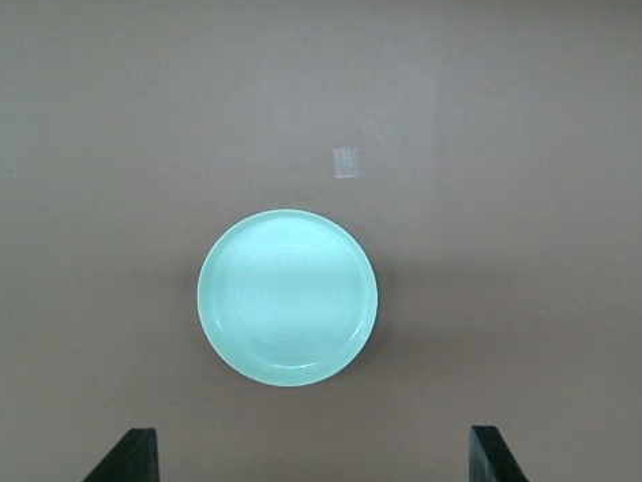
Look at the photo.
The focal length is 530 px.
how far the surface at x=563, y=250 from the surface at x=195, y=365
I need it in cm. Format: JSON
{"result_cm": 41.0}

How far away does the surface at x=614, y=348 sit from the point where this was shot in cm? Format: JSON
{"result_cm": 54.9}

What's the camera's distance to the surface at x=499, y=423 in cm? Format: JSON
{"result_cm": 56.6}

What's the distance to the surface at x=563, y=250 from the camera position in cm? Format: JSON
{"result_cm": 54.0}

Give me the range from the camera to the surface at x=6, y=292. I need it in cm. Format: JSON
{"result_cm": 57.7}

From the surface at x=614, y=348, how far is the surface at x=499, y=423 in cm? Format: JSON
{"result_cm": 14.7}

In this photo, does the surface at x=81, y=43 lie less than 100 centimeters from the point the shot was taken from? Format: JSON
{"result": true}

